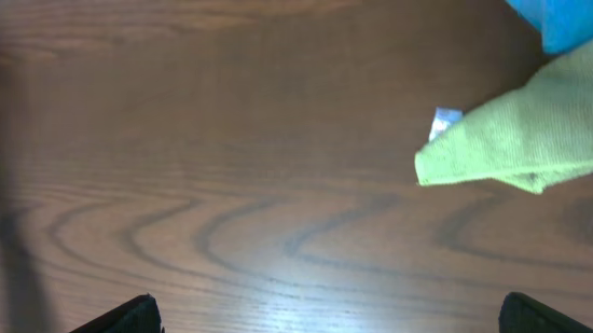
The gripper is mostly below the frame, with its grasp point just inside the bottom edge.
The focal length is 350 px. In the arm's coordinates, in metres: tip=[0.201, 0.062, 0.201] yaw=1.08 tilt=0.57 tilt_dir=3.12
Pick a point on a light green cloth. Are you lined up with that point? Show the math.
Light green cloth: at (584, 122)
Spot straight below the gripper: (395, 250)
Gap right in the picture ≈ 0.128 m
Gap up in the picture ≈ 0.091 m
Picture right, in the arm's axes = (cos(yaw), sin(yaw)) = (cos(1.08), sin(1.08)) = (0.471, 0.882)
Picture up, in the arm's axes = (-sin(yaw), cos(yaw)) = (-0.882, 0.471)
Move = gap right · picture right + gap up · picture up = 0.128 · (0.471, 0.882) + 0.091 · (-0.882, 0.471) = (-0.020, 0.156) m
Target = tip + move = (0.201, 0.062) + (-0.020, 0.156) = (0.181, 0.218) m
Distance to move = √((-0.020)² + 0.156²) = 0.157 m
Lined up (within 0.02 m)? 0.157 ≥ 0.02, so no
